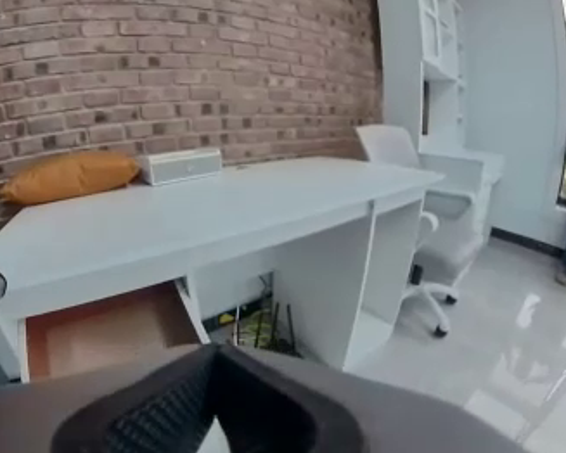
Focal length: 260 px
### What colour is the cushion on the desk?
The cushion is orange.

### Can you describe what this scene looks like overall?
The photo shows a room with a long white desk against a brick wall, with a cushion and a pale box on top and a pulled-out drawer below. A white office chair on wheels stands to the right on a shiny tiled floor, near tall white shelving. Part of a dark gripper fills the bottom of the view.

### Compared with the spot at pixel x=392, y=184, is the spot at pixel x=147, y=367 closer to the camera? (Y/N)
Y

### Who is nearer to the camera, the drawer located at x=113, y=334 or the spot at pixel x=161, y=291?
the drawer located at x=113, y=334

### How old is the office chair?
The photo can't show how old the chair is, so I can't tell.

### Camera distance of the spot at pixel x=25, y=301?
24.5 cm

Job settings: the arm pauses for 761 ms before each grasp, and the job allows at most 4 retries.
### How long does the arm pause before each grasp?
The arm pauses for 761 ms before each grasp.

